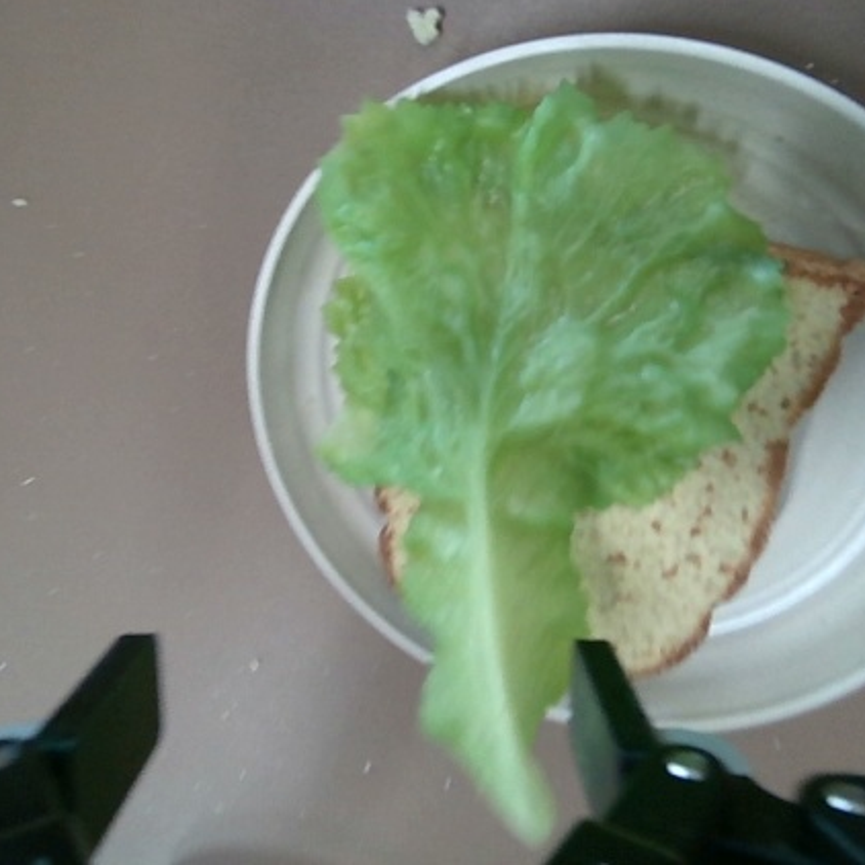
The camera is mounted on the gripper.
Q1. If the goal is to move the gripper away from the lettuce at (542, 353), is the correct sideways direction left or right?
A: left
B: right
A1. A: left

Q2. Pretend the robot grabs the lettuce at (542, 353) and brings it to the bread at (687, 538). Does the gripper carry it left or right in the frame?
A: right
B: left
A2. A: right

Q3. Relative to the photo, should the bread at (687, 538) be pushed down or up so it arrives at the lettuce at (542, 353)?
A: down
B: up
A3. B: up

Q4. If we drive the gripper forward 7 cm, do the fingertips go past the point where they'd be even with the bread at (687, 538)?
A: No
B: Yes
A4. B: Yes

